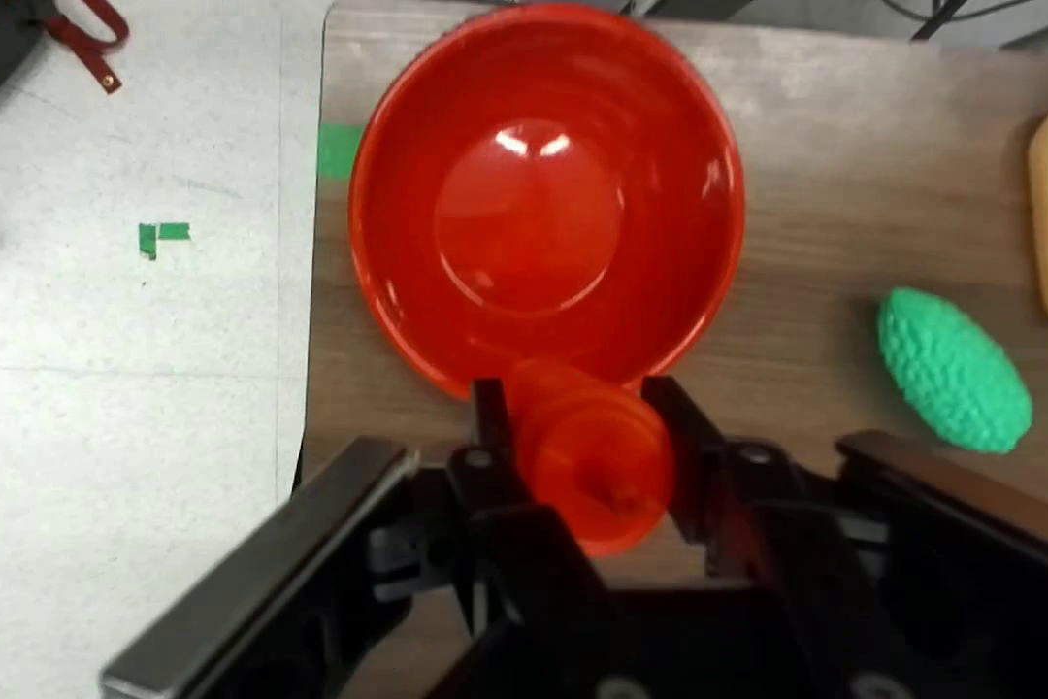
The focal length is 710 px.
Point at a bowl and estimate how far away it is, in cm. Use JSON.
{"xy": [547, 190], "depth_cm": 33.4}
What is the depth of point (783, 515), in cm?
10.1
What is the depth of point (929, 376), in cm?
32.2
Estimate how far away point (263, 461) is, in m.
1.053
